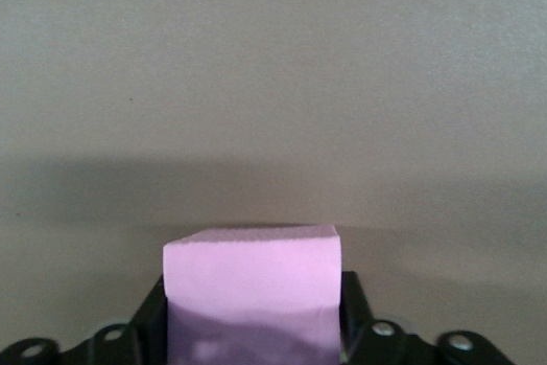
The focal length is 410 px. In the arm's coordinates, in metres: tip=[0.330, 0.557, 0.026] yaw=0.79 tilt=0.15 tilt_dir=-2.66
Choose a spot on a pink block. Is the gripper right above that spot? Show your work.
Pink block: at (252, 305)
Where the gripper would land: (259, 287)
Error right in the image: about 0.006 m
Error up in the image: about 0.013 m, after correcting for the viewing angle (in raw pixels, the point is below the landing spot)
Image right, in the arm's axes = (cos(yaw), sin(yaw)) = (cos(0.79), sin(0.79)) = (0.704, 0.710)
Image up, in the arm's axes = (-sin(yaw), cos(yaw)) = (-0.710, 0.704)
Move = error right * image right + error up * image up = 0.006 * (0.704, 0.710) + 0.013 * (-0.710, 0.704) = (-0.005, 0.013) m
Target = tip + move = (0.330, 0.557) + (-0.005, 0.013) = (0.325, 0.570) m
Distance to move = sqrt((-0.005)^2 + 0.013^2) = 0.014 m
Lined up (within 0.02 m)? 0.014 < 0.02, so yes
